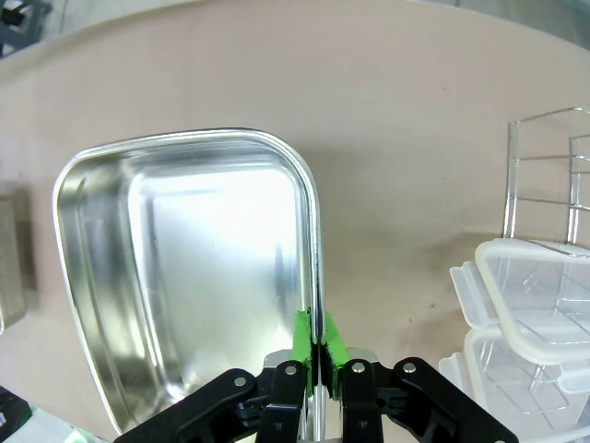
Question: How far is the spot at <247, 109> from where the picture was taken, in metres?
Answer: 0.300 m

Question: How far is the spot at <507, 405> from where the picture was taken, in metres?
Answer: 0.307 m

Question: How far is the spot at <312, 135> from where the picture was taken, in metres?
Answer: 0.296 m

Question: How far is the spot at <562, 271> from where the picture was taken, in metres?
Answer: 0.279 m

